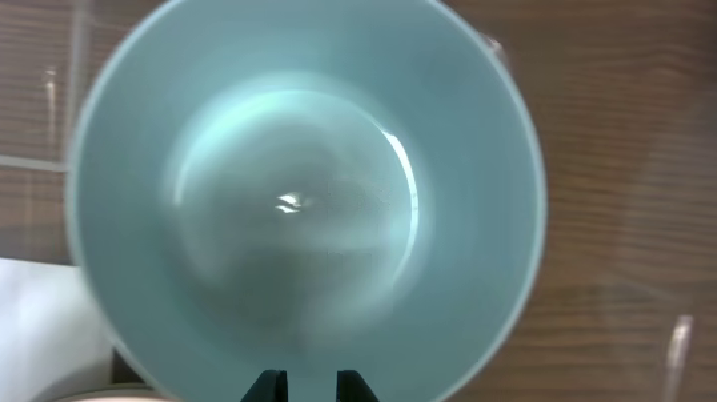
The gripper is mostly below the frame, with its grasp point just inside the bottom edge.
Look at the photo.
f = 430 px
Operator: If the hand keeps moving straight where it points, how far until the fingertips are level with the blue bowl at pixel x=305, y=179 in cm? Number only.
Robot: 9.2
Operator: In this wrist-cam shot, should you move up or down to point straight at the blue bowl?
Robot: up
